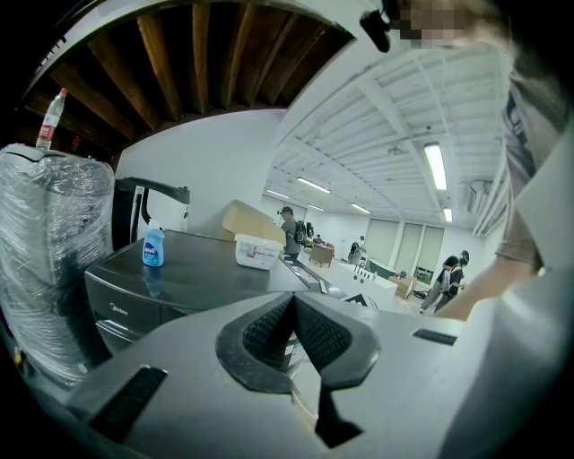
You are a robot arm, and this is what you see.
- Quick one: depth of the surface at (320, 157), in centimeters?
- 260.7 cm
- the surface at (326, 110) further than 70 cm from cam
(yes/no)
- yes
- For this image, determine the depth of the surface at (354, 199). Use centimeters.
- 464.6 cm
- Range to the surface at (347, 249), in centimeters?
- 518.5 cm
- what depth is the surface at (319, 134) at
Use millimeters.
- 2054 mm
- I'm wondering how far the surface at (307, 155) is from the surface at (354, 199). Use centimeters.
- 298.4 cm
